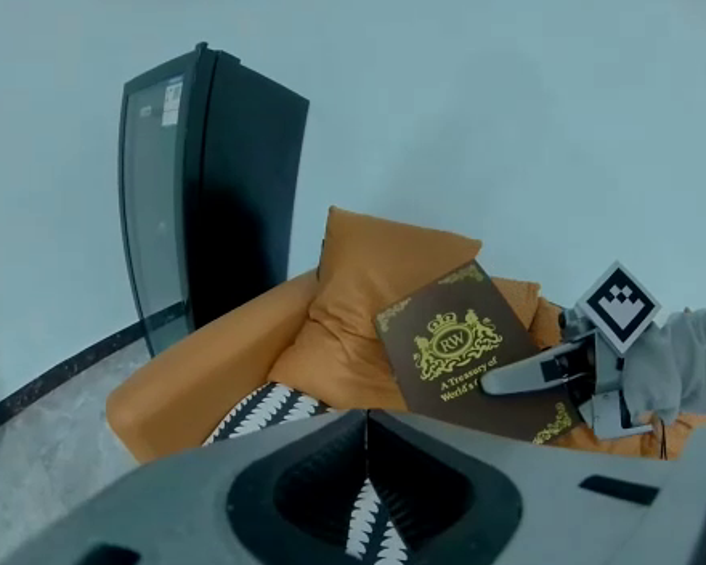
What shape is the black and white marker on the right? The marker is square, tilted so that it looks like a diamond.
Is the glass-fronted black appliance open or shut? The door of the black appliance is shut.
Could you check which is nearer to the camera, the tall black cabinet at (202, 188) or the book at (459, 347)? The book.
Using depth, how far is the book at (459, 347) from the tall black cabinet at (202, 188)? About 58.2 centimeters.
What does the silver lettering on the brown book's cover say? The lettering is gold rather than silver, and it includes "RW" and "A Treasury of World's".
